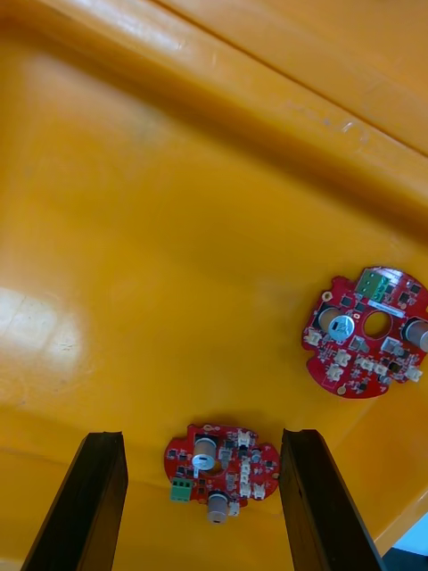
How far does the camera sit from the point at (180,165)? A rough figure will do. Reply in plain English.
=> Roughly 184 mm from the viewpoint.
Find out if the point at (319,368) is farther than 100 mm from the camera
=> Yes
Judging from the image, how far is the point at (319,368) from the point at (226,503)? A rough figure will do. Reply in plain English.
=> It's about 142 mm.
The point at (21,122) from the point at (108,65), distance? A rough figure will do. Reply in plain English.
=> approx 56 mm
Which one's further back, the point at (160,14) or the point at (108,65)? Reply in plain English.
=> Farther: the point at (108,65)
